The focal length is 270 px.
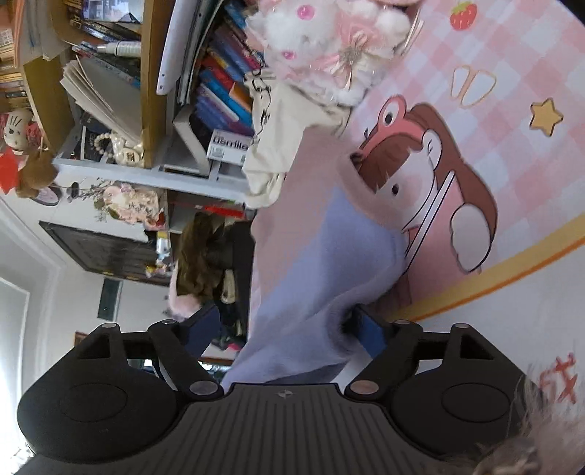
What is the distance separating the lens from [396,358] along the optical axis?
0.221ft

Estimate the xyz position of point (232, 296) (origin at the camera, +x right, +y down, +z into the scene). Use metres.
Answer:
(-0.149, 0.159, 0.799)

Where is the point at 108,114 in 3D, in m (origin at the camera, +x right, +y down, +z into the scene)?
(-0.299, -0.222, 0.361)

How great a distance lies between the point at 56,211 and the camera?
1.287 metres

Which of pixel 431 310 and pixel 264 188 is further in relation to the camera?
pixel 264 188

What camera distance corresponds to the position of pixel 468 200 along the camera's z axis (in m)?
0.152

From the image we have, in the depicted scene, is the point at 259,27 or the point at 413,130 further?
the point at 259,27

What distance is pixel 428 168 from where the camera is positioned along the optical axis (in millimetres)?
194

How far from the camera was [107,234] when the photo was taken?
1601 mm

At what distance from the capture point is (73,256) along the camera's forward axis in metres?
2.056

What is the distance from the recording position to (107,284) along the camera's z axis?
247.1 cm

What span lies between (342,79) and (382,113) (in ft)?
0.225

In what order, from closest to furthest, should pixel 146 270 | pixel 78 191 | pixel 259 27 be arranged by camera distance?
pixel 259 27
pixel 78 191
pixel 146 270

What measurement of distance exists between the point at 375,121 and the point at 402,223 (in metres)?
0.139

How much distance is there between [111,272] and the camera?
240.8 cm

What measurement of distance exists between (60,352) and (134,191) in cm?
283.5

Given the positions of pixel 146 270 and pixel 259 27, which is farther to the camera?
pixel 146 270

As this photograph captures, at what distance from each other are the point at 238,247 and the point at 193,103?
437 millimetres

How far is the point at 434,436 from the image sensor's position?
0.037m

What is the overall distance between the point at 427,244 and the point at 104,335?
0.678 feet

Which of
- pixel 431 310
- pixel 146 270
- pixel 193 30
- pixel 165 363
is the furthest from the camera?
pixel 146 270

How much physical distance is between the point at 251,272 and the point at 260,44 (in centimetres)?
61.3

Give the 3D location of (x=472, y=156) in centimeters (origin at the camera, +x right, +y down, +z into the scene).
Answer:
(13.2, -6.0, 15.0)
